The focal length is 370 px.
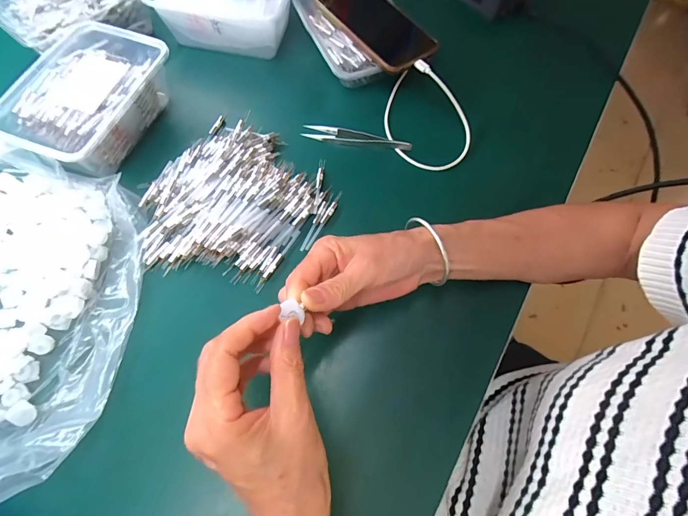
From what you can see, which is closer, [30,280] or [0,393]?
[0,393]

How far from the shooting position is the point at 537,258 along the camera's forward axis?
33.2 cm

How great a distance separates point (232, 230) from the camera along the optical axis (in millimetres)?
357

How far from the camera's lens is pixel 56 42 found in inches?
16.12

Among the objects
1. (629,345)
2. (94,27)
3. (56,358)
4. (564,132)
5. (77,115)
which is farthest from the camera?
(564,132)

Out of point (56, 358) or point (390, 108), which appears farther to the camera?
point (390, 108)

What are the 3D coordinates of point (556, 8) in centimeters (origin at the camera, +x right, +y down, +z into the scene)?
(50.8, -60.1, 89.5)

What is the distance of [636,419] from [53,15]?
2.154 feet

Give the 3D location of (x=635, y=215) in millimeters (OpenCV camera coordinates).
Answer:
(259, -39, 339)

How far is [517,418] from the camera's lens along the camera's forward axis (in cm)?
35.1

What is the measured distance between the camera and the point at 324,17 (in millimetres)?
468

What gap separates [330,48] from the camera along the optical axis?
454mm

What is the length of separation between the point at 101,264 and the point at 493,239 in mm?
369

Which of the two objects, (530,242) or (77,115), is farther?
(77,115)

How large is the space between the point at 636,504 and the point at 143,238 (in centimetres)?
41.6

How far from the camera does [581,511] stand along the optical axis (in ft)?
0.743

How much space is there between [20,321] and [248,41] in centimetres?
39.4

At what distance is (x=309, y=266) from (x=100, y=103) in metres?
0.292

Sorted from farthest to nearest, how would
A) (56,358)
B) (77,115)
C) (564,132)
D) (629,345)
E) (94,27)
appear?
(564,132), (94,27), (77,115), (56,358), (629,345)

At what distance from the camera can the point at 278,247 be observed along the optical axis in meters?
0.372

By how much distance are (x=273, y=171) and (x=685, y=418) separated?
0.364m

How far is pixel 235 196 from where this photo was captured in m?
0.370

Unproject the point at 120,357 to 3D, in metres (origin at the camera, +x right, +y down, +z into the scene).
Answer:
(-0.195, 0.086, 0.320)
